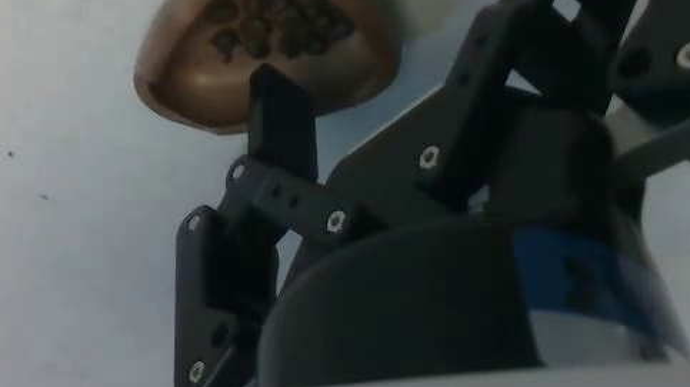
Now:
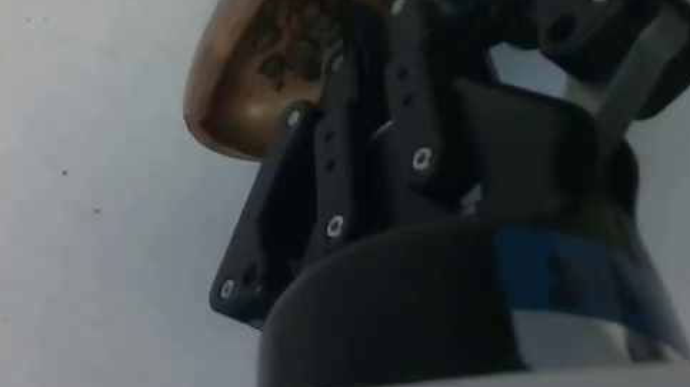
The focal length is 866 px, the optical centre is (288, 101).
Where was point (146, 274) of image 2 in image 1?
[92, 267]
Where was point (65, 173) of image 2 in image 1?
[10, 155]
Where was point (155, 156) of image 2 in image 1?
[112, 138]
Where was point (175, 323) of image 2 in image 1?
[119, 320]
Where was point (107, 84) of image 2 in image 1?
[66, 56]
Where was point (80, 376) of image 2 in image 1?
[10, 376]
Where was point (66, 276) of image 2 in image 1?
[2, 268]
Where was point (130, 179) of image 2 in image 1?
[83, 162]
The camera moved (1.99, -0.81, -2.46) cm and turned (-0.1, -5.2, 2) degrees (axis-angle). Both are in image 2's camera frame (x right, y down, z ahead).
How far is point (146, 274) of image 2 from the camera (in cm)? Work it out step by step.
In image 1: (92, 267)
Lens distortion: small
Without the rotation = (92, 267) rotated by (0.1, 5.2, -2) degrees = (179, 268)
Disparity in x = 179 - 146 = 33 px
Pixels from centre = 179 - 288 = -109 px
Depth = (focal length * move right - pixels from centre * move ahead) / disparity = (866 * 1.99 - (-109) * (-2.46)) / 33 = (1723.34 - 268.14) / 33 = 1455.2 / 33 = 44.1 cm
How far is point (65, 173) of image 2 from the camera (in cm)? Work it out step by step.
In image 1: (10, 155)
Lens distortion: small
Without the rotation = (10, 155) rotated by (0.1, 5.2, -2) degrees = (96, 160)
Disparity in x = 96 - 65 = 31 px
Pixels from centre = 96 - 288 = -192 px
Depth = (focal length * move right - pixels from centre * move ahead) / disparity = (866 * 1.99 - (-192) * (-2.46)) / 31 = (1723.34 - 472.32) / 31 = 1251.02 / 31 = 40.4 cm
